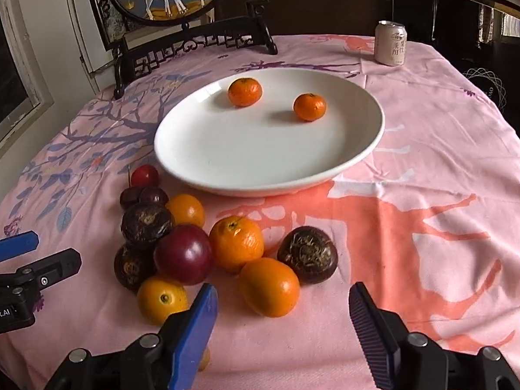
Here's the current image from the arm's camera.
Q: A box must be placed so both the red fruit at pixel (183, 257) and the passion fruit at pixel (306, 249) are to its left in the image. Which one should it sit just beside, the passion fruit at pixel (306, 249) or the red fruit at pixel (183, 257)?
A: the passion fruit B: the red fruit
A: A
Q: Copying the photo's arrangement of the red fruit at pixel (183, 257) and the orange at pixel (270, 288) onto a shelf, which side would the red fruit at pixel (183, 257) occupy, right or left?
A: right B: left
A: B
